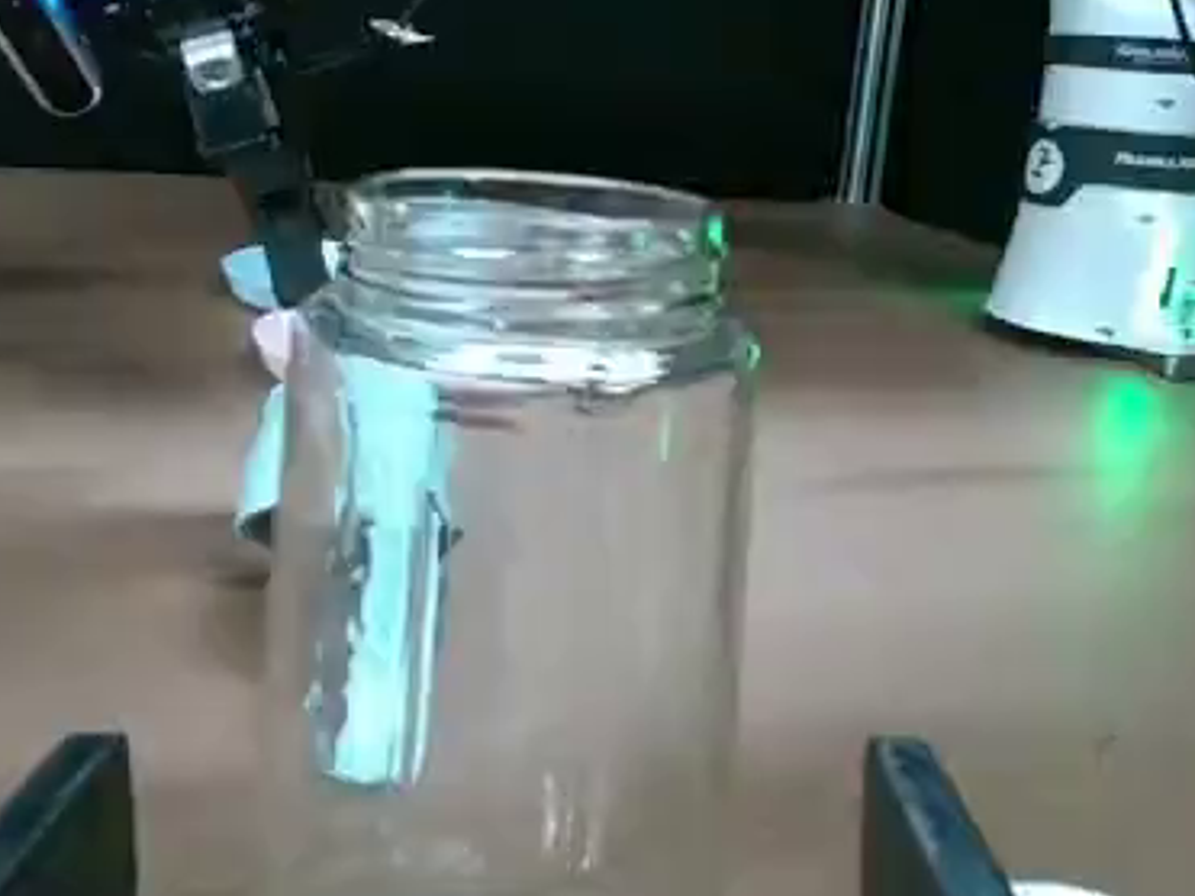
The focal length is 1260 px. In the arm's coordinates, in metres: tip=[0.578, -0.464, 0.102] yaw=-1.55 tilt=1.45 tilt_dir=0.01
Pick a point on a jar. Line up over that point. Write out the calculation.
Jar: at (523, 626)
Spot straight below the gripper: (506, 755)
Error right in the image ≈ 0.001 m
Error up in the image ≈ -0.004 m
Image right, in the arm's axes = (cos(yaw), sin(yaw)) = (cos(-1.55), sin(-1.55)) = (0.021, -1.000)
Image up, in the arm's axes = (-sin(yaw), cos(yaw)) = (1.000, 0.021)
Move = error right × image right + error up × image up = 0.001 × (0.021, -1.000) + (-0.004) × (1.000, 0.021) = (-0.004, -0.001) m
New position = tip + move = (0.578, -0.464) + (-0.004, -0.001) = (0.574, -0.465) m
Length of the move = √((-0.004)² + (-0.001)²) = 0.004 m
Already lined up (within 0.02 m)? 0.004 < 0.02, so yes
